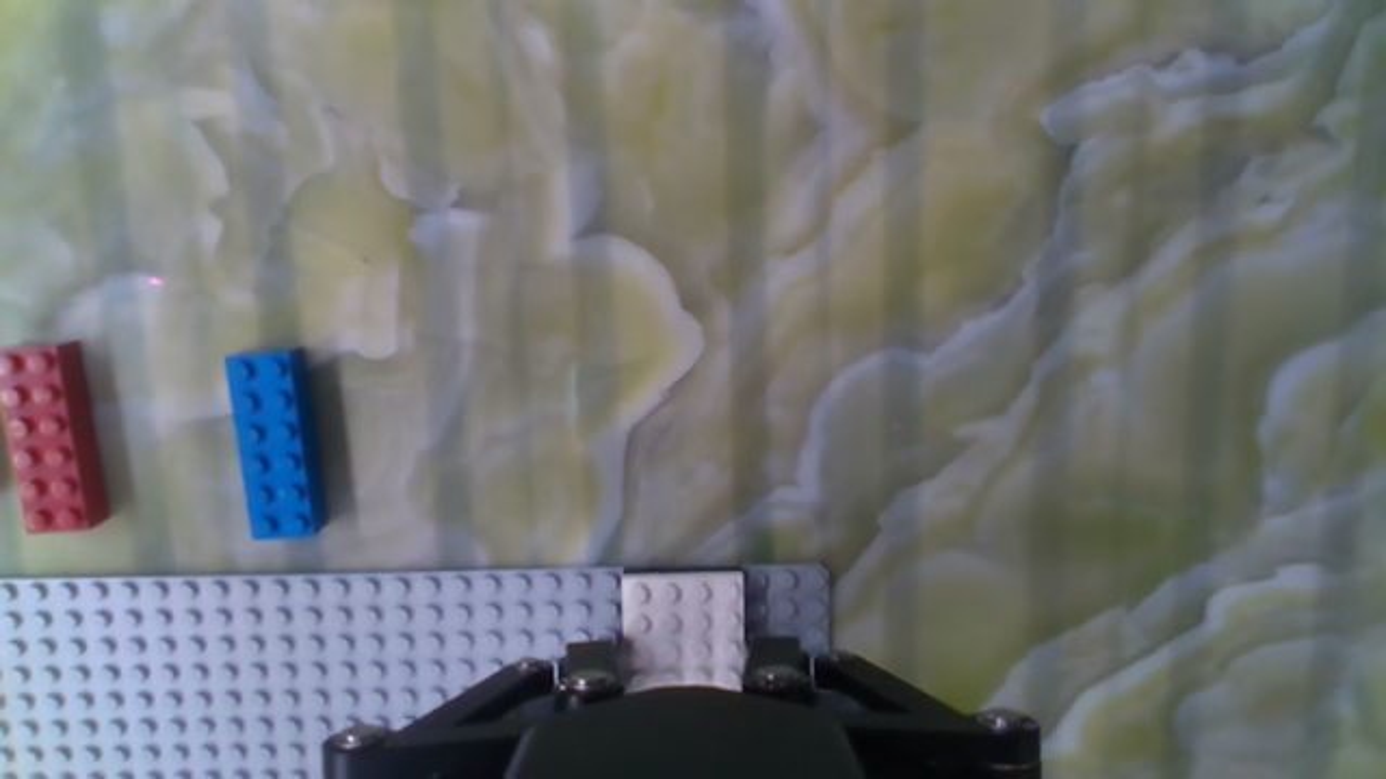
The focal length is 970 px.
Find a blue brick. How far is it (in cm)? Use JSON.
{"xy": [267, 375], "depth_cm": 24.0}
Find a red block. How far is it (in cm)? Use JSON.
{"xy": [46, 401], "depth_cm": 24.0}
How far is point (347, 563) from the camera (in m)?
0.26
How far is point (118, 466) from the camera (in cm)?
25.5
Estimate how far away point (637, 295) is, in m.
0.25
